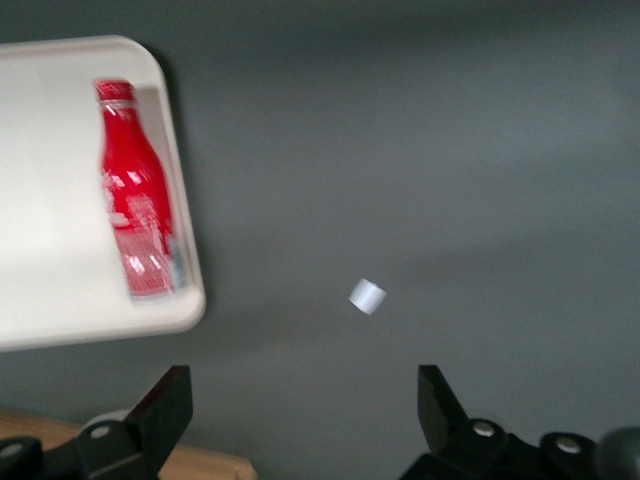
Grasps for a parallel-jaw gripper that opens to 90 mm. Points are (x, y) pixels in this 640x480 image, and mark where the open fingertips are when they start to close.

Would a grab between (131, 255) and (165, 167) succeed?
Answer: No

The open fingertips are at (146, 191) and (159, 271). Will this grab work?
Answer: No

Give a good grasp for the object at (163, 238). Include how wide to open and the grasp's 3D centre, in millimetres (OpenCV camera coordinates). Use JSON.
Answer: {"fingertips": [[98, 197], [195, 227]], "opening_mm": 90, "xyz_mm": [-161, -25, 350]}

